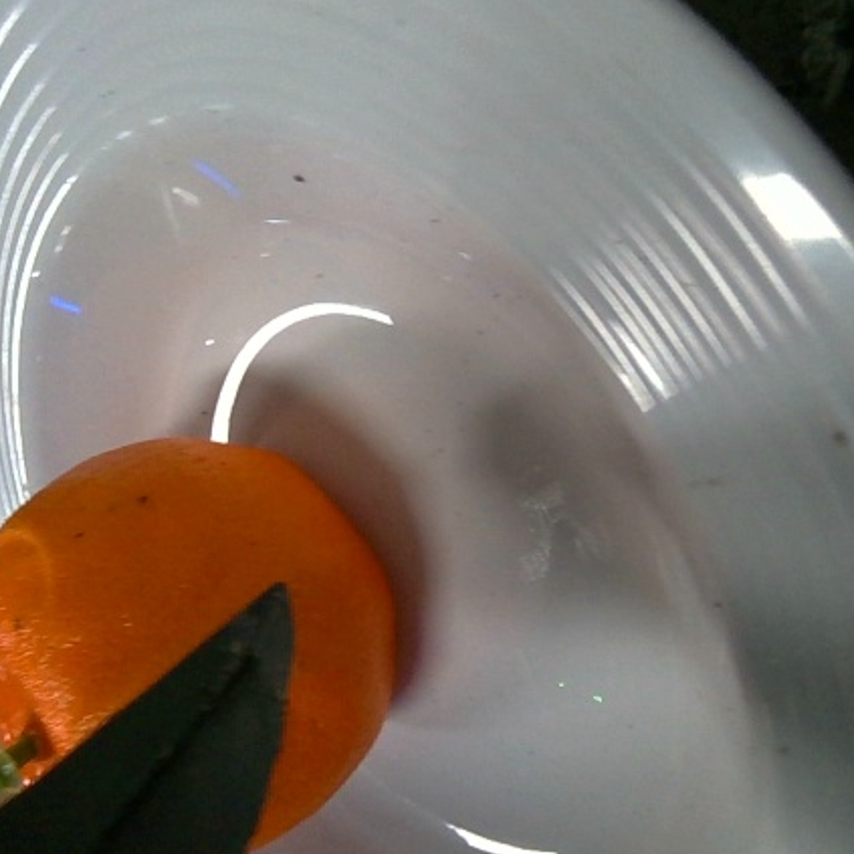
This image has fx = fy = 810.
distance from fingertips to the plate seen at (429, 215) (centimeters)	5.2
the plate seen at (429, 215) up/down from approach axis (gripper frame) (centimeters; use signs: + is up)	4.2
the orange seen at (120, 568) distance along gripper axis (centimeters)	1.6
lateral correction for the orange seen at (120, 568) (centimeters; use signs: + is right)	-6.5
